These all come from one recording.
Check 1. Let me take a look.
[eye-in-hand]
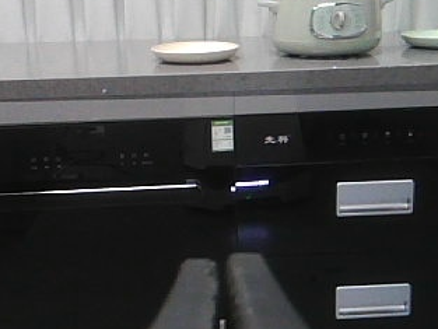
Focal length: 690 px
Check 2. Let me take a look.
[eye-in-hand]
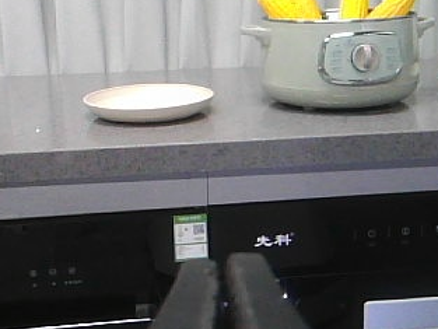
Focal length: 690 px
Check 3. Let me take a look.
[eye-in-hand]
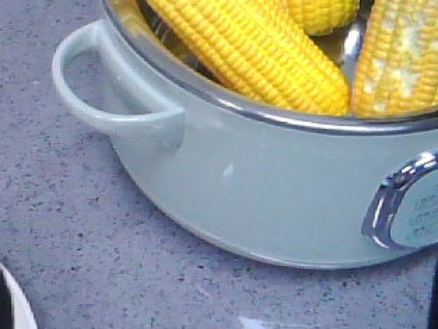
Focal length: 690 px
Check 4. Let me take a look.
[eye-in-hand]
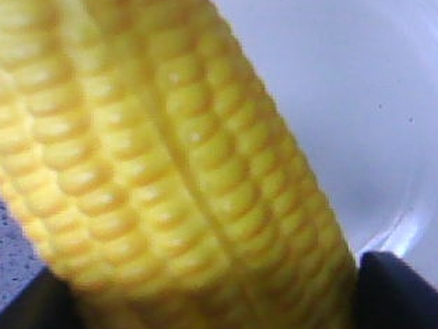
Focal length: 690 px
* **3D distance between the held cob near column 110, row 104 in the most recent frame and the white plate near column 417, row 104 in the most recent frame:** 0.2 metres
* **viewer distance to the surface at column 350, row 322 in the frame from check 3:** 0.4 metres
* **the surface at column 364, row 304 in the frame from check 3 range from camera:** 0.4 metres
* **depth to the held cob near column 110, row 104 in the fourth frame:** 0.1 metres
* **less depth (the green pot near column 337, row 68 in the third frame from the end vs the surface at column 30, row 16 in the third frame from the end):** The green pot near column 337, row 68 in the third frame from the end
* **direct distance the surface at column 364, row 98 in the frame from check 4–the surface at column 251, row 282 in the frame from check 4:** 0.2 metres
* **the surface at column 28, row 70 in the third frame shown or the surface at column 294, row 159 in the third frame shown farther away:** The surface at column 28, row 70 in the third frame shown
